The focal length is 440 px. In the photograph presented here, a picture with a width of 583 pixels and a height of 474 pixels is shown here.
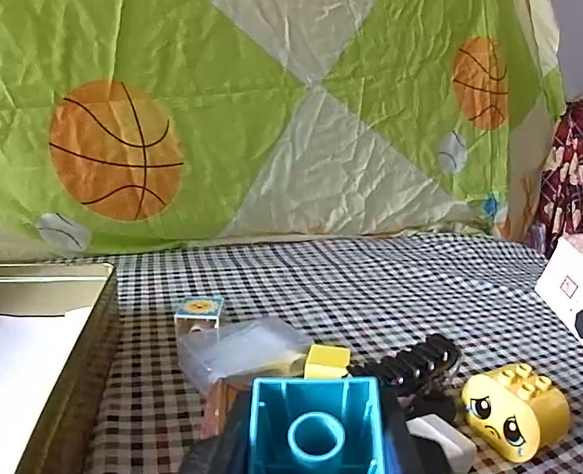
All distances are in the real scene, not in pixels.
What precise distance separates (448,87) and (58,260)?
59.7cm

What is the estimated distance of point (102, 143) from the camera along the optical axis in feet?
1.458

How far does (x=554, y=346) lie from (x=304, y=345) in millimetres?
233

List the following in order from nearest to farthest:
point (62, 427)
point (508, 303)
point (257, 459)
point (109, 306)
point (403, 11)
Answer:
point (257, 459) → point (62, 427) → point (109, 306) → point (508, 303) → point (403, 11)

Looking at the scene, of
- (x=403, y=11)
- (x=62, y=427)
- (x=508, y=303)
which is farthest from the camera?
(x=403, y=11)

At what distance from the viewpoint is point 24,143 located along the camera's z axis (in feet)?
1.329

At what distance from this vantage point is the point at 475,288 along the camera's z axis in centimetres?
46.6

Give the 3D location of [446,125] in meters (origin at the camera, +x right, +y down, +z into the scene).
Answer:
(0.235, -0.177, 0.632)

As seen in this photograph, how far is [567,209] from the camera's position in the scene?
0.734 meters

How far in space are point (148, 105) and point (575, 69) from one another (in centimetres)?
83.4

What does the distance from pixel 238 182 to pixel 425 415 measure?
37.4 centimetres

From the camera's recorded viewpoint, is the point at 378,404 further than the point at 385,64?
No

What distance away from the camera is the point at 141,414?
227 mm

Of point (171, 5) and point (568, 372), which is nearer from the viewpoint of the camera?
point (568, 372)

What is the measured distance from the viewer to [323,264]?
513mm

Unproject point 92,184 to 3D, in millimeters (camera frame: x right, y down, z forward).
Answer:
(-220, -62, 449)

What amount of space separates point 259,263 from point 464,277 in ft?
0.811

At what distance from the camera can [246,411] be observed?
0.102 m

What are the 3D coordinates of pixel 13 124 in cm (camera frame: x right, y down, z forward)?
(-29.8, -13.0, 39.5)

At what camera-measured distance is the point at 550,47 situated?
658 mm

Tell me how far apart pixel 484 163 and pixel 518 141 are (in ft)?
0.452

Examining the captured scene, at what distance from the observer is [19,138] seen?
40.2cm

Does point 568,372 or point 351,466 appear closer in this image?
point 351,466
